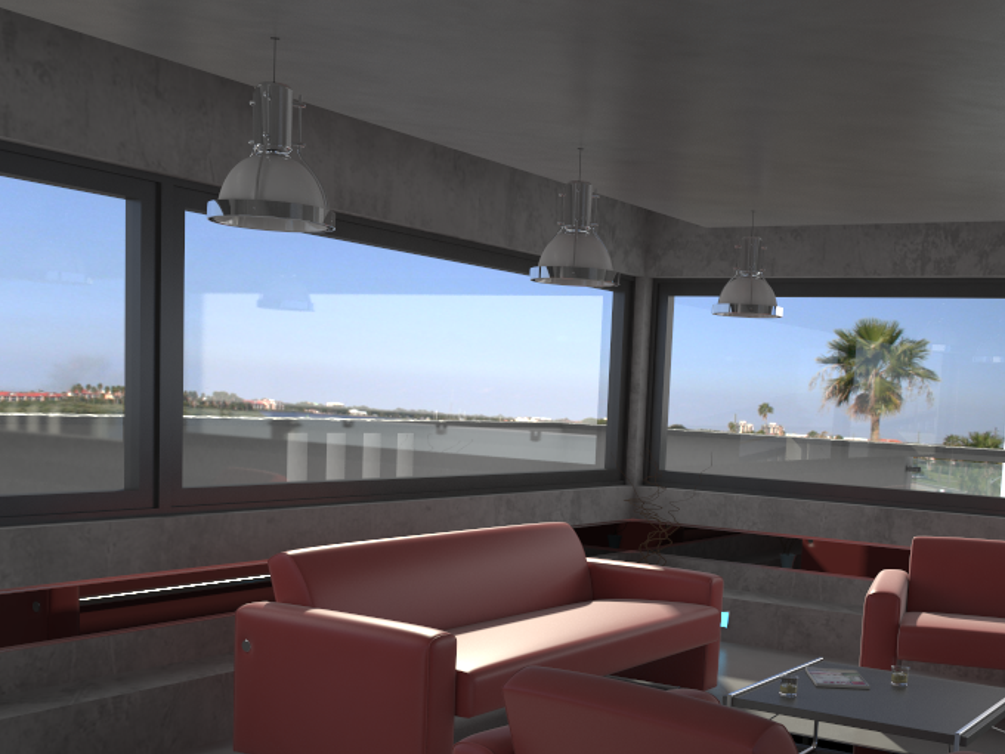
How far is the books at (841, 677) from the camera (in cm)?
572.3
